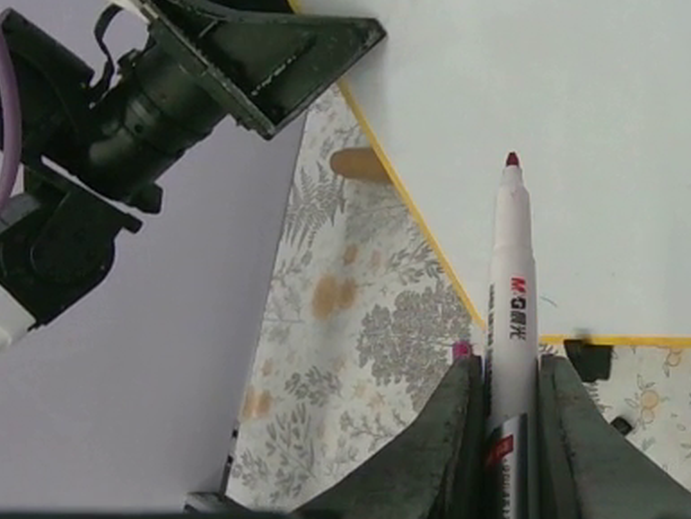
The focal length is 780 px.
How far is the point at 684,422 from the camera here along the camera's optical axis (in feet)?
1.38

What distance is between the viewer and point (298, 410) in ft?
2.57

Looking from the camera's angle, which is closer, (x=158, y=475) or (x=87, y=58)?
(x=87, y=58)

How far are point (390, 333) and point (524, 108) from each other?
32.6 centimetres

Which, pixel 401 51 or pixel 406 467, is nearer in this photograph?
pixel 406 467

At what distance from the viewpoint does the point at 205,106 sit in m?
0.49

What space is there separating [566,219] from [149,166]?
257mm

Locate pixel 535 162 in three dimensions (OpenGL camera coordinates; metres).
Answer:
(0.102, 0.052, -0.410)

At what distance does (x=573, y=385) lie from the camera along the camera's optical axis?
0.383 feet

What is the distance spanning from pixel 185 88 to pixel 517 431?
397 mm

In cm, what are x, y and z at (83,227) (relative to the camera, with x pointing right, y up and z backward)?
(-15.3, 1.9, -51.1)

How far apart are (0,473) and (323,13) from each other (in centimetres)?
62.1

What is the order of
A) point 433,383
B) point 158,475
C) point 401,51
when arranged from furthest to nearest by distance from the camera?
point 158,475, point 433,383, point 401,51

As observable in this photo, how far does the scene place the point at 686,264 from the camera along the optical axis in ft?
1.23

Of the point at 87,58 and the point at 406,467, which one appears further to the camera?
the point at 87,58

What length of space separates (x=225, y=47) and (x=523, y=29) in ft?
0.54

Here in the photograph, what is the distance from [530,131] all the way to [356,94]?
13.0cm

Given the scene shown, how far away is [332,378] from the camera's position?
2.444 ft

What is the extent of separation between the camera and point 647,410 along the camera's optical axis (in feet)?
1.46

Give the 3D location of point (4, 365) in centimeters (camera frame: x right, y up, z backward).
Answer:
(-32.9, -10.6, -85.4)

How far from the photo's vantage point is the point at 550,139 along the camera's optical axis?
0.39 meters

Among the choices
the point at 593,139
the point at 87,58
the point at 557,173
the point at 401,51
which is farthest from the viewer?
the point at 87,58

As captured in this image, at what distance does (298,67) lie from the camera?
44.2 cm
